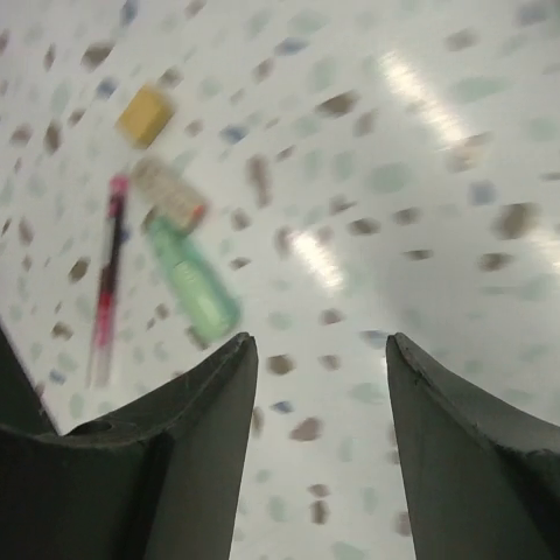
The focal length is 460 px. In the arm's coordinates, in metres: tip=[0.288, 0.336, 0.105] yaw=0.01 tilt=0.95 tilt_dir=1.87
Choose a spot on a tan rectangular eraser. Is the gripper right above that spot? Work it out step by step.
Tan rectangular eraser: at (147, 113)
Going straight down, the gripper lands at: (389, 324)
Offset right in the image ≈ -0.147 m
Offset up in the image ≈ 0.127 m
Image right, in the arm's axes = (cos(yaw), sin(yaw)) = (cos(0.01), sin(0.01)) = (1.000, 0.010)
Image up, in the arm's axes = (-sin(yaw), cos(yaw)) = (-0.010, 1.000)
Move = offset right * image right + offset up * image up = -0.147 * (1.000, 0.010) + 0.127 * (-0.010, 1.000) = (-0.148, 0.126) m
Target = tip + move = (0.288, 0.336) + (-0.148, 0.126) = (0.140, 0.462) m
Length of the move = sqrt((-0.148)^2 + 0.126^2) = 0.194 m
Lined up (within 0.02 m)? 0.194 >= 0.02, so no
